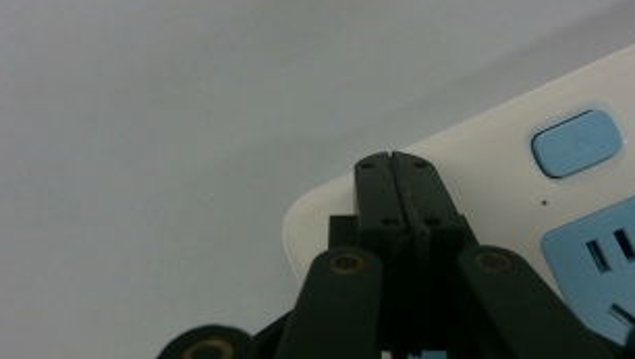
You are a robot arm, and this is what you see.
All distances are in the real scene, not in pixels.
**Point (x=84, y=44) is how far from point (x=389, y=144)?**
Roughly 118 millimetres in a straight line.

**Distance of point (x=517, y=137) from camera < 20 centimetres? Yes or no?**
Yes.

